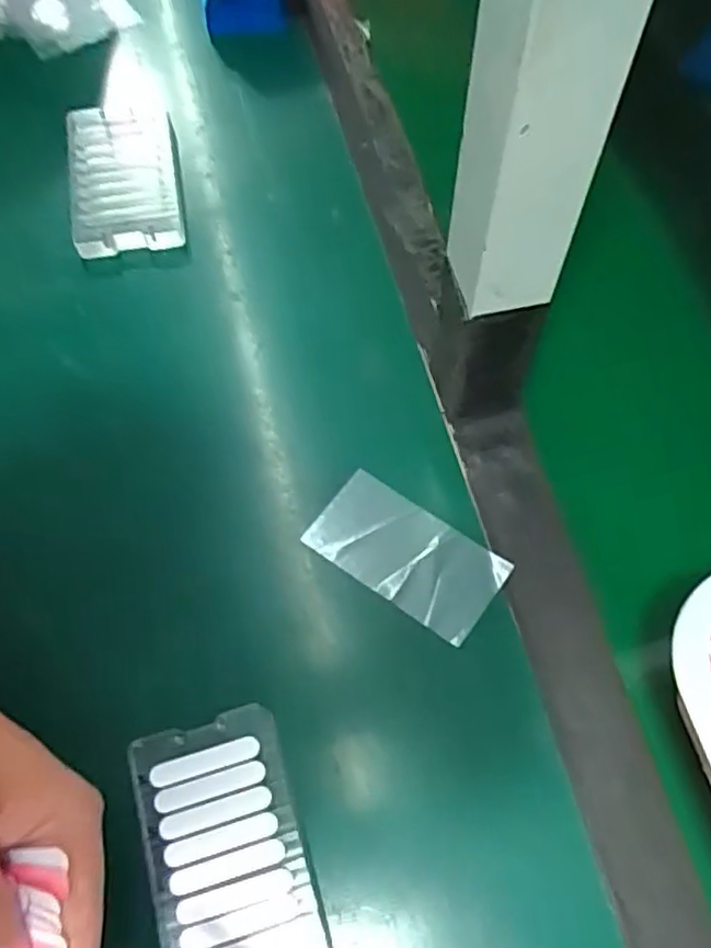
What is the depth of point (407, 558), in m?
0.375
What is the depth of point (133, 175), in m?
0.447
